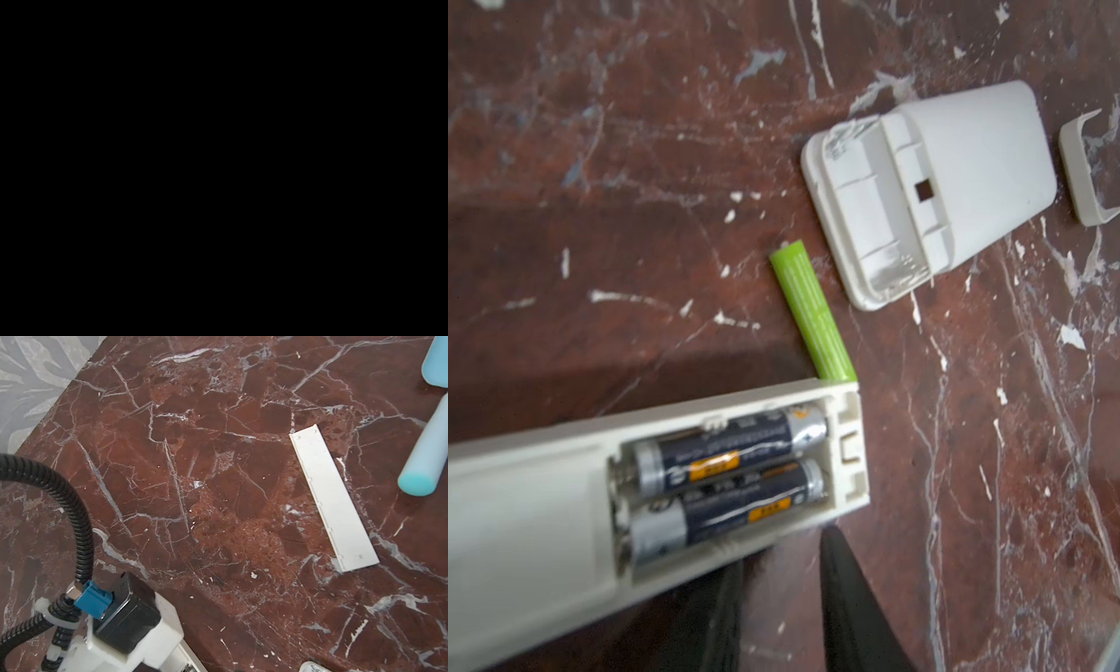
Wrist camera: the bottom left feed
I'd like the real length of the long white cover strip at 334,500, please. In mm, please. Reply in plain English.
At full length, the long white cover strip at 334,500 measures close to 148 mm.

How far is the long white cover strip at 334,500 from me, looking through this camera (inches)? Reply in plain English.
In camera coordinates, the long white cover strip at 334,500 has a depth of 10.7 in.

